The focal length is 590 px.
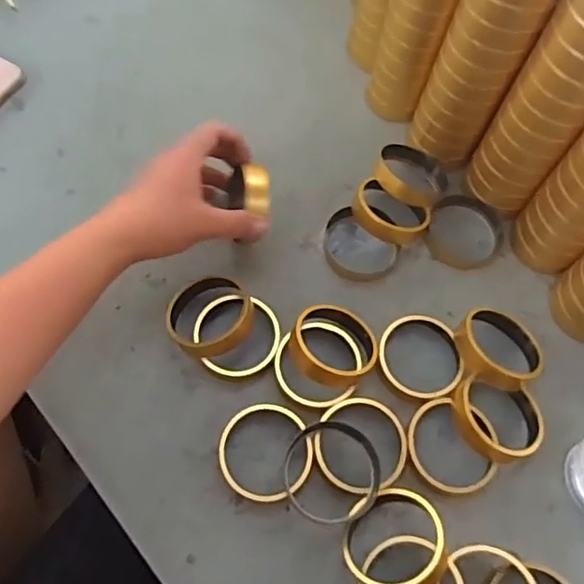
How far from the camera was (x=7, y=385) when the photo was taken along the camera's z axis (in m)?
0.387

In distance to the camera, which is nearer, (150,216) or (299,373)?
(150,216)

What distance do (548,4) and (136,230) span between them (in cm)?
33.1

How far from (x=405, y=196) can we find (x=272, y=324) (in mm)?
177

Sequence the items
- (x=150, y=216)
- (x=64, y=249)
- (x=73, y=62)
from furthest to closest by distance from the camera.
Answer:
1. (x=73, y=62)
2. (x=150, y=216)
3. (x=64, y=249)

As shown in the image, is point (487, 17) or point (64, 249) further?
point (487, 17)

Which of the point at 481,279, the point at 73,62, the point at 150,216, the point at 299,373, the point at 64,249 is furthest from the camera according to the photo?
the point at 73,62

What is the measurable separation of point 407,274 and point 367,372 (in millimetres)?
113

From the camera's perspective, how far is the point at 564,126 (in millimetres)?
451

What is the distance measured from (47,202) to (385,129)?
1.134 ft

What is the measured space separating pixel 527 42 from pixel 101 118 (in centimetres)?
40.0

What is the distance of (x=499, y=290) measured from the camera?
1.739 feet

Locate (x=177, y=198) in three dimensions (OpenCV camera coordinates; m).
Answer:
(-0.086, -0.070, 0.435)

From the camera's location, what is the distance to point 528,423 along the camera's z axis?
0.477 metres

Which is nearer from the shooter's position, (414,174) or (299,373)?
(299,373)

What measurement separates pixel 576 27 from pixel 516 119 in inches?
3.74

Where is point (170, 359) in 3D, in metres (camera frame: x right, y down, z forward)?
(-0.099, 0.054, 0.481)

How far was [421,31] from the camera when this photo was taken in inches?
20.08

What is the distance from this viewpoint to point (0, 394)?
1.259 ft

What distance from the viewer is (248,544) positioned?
1.420 ft

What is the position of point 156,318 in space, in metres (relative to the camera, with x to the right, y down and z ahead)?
(-0.116, 0.022, 0.499)

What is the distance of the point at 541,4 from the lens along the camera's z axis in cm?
40.5

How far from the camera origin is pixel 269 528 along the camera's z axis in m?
0.436
